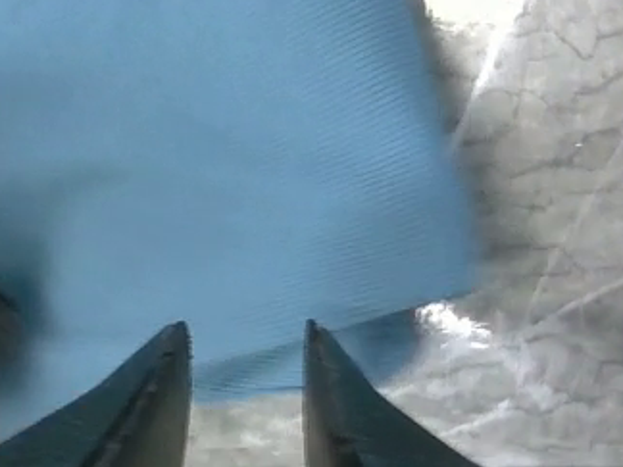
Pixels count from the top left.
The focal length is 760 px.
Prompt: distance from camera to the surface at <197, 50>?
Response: 19.8 cm.

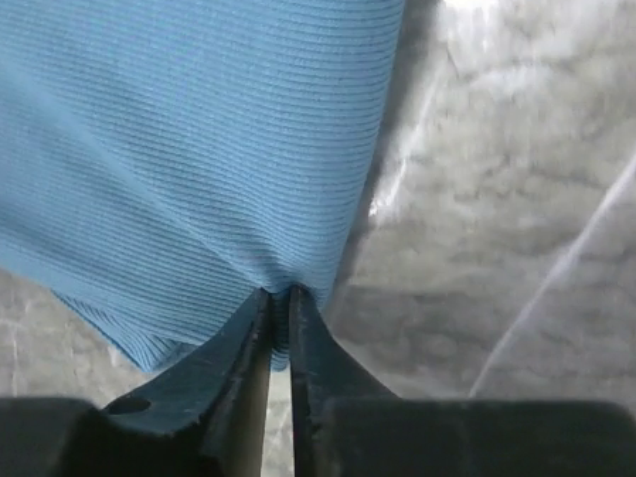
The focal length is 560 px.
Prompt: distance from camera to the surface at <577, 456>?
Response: 3.2 cm.

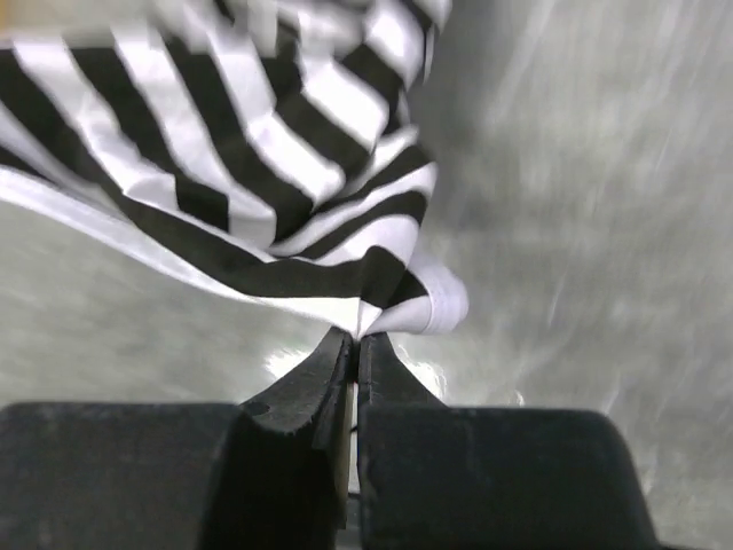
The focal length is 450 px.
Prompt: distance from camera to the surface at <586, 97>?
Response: 26.6 cm.

